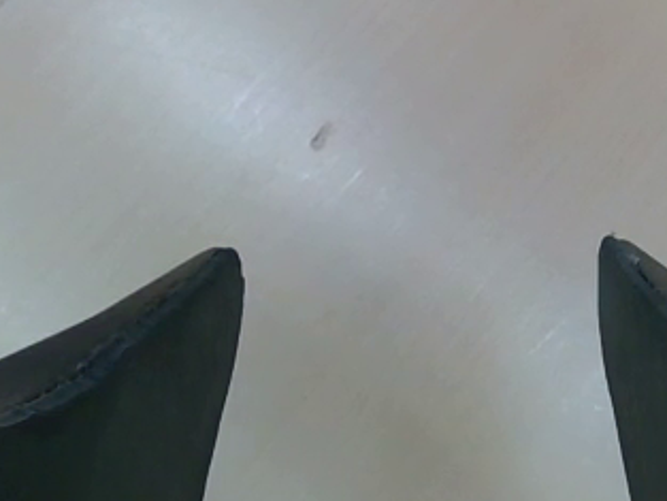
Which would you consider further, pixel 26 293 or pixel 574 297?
pixel 26 293

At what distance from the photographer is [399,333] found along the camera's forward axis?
31.3 centimetres

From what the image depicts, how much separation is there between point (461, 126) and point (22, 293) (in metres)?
0.176

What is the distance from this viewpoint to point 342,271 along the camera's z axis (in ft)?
1.047

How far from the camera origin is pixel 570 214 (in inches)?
12.17

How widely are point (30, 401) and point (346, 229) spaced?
0.237m

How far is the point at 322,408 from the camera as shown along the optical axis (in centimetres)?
31.4

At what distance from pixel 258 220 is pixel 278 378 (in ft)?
0.192

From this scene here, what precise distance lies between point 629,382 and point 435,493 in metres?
0.194

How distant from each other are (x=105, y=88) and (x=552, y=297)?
0.192 m

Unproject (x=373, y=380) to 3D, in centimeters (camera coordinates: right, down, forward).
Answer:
(1.5, 4.6, 31.3)

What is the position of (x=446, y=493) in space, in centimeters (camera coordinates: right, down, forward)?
(4.0, 8.5, 30.4)

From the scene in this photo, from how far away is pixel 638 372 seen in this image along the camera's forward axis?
11.5cm

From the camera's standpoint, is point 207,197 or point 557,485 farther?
point 207,197

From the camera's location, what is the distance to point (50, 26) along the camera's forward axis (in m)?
0.349

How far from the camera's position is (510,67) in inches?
12.57

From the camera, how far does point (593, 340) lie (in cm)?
30.2

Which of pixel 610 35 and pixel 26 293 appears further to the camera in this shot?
pixel 26 293

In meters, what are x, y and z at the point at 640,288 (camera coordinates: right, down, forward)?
(0.043, 0.006, 0.114)

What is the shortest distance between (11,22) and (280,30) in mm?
110

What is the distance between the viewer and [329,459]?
311 millimetres
